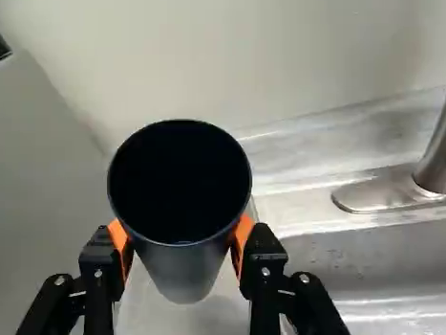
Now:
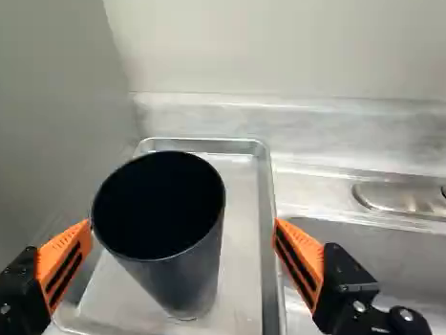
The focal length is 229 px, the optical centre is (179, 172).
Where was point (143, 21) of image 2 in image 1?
[107, 99]
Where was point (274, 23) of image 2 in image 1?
[217, 75]
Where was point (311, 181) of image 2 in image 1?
[294, 197]
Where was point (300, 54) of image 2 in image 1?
[248, 92]
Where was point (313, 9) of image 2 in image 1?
[246, 56]
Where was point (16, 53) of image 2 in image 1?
[4, 181]
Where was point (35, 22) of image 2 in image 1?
[14, 148]
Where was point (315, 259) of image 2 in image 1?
moved
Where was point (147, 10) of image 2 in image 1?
[107, 90]
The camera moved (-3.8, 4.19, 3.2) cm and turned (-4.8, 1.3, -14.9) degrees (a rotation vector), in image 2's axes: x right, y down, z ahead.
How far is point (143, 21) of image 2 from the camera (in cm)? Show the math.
Same point in image 1: (107, 99)
Lens distortion: small
Without the rotation = (107, 99) rotated by (4.8, -1.3, 14.9) degrees = (123, 59)
Shift in y = 59 − 21 = 38 px
Pixels from centre = 59 − 172 = -113 px
Depth = (focal length × move down − pixels from centre × move ahead) ÷ shift = (229 × 4.19 − (-113) × 3.2) ÷ 38 = (959.51 − (-361.6)) ÷ 38 = 1321.11 ÷ 38 = 34.8 cm
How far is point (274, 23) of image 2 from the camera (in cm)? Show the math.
Same point in image 1: (217, 75)
Lens distortion: small
Without the rotation = (217, 75) rotated by (4.8, -1.3, 14.9) degrees = (240, 65)
Shift in y = 65 − 23 = 42 px
Pixels from centre = 65 − 172 = -107 px
Depth = (focal length × move down − pixels from centre × move ahead) ÷ shift = (229 × 4.19 − (-107) × 3.2) ÷ 42 = (959.51 − (-342.4)) ÷ 42 = 1301.91 ÷ 42 = 31.0 cm
